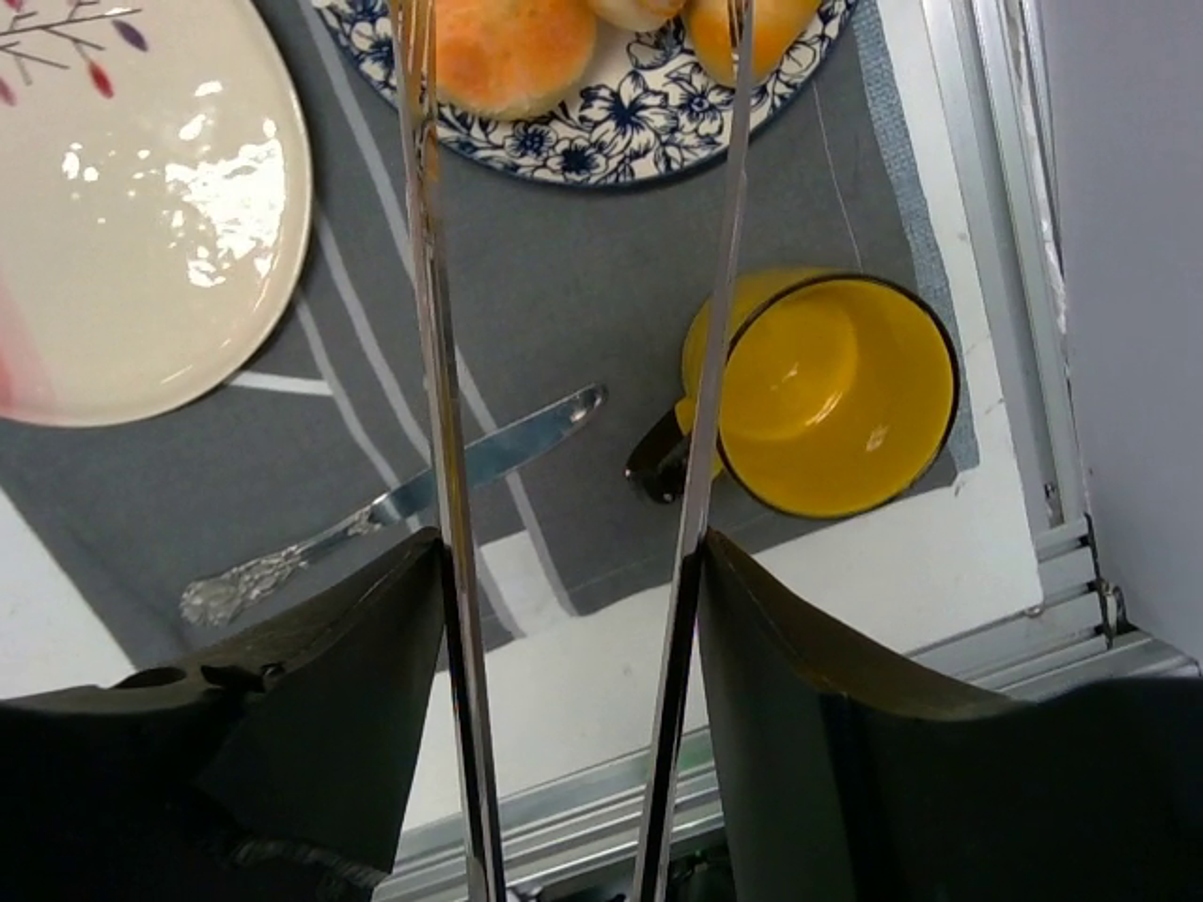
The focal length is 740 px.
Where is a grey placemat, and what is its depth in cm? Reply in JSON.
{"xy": [564, 320], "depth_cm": 32.1}
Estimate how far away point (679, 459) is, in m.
0.294
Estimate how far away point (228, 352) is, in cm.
30.9
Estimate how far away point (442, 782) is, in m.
0.400
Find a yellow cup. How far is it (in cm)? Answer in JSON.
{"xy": [828, 391], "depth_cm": 33.6}
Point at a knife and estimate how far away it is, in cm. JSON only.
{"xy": [405, 498], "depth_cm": 34.1}
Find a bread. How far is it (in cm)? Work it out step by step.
Pixel: (512, 38)
Edges: (437, 60), (589, 60)
Apparent span = 589 − 437 = 152 px
Real span ≈ 5.3 cm
Distance from the camera = focal length × real span / apparent span = 740 × 5.3 / 152 = 25.8 cm
